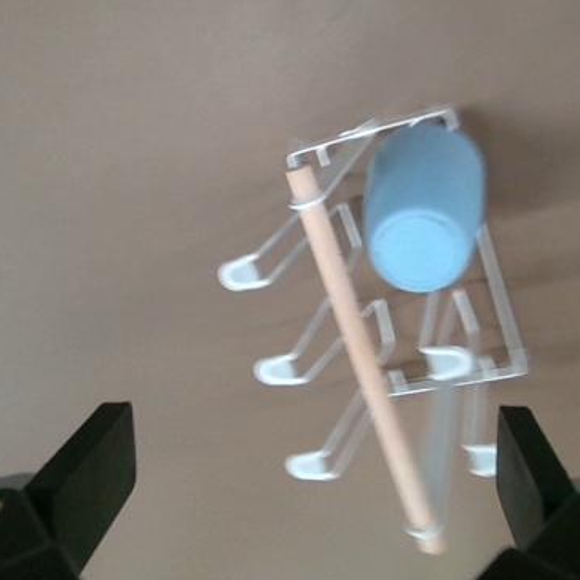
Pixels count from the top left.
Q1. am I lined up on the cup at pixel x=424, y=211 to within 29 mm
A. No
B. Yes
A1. A.

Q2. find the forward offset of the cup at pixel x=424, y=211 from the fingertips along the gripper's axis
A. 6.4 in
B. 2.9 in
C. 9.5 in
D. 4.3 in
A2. A.

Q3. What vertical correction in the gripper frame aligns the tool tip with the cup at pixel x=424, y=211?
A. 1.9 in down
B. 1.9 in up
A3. B.

